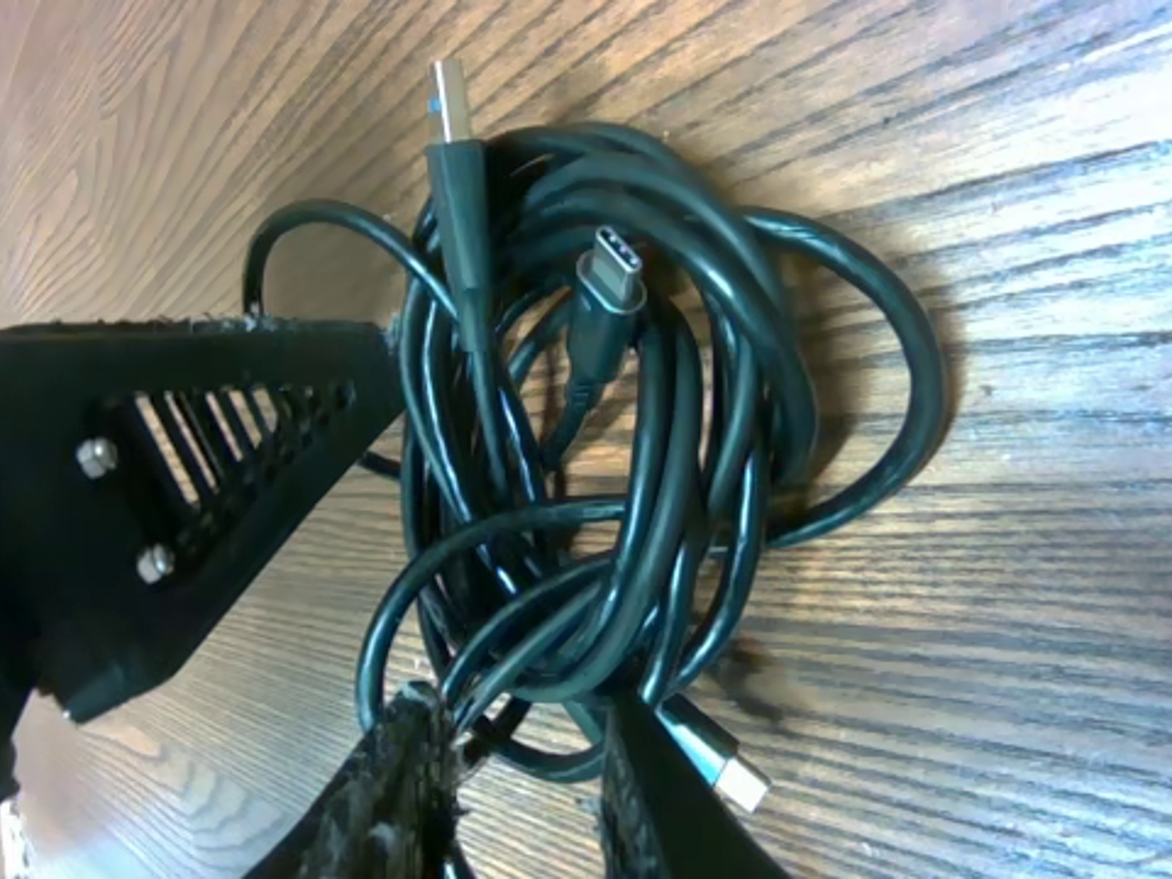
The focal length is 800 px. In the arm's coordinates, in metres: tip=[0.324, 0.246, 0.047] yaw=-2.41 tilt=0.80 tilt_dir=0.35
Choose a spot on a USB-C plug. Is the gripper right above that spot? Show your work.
USB-C plug: at (604, 264)
Going straight down, the gripper lands at: (721, 629)
Offset right in the picture ≈ -0.016 m
Offset up in the picture ≈ 0.056 m
Picture right, in the arm's axes = (cos(yaw), sin(yaw)) = (cos(-2.41), sin(-2.41)) = (-0.744, -0.668)
Picture up, in the arm's axes = (-sin(yaw), cos(yaw)) = (0.668, -0.744)
Move = offset right × picture right + offset up × picture up = -0.016 × (-0.744, -0.668) + 0.056 × (0.668, -0.744) = (0.049, -0.031) m
Goal = tip + move = (0.324, 0.246) + (0.049, -0.031) = (0.373, 0.215) m
Length of the move = √(0.049² + (-0.031)²) = 0.058 m
Lined up (within 0.02 m)? 0.058 ≥ 0.02, so no
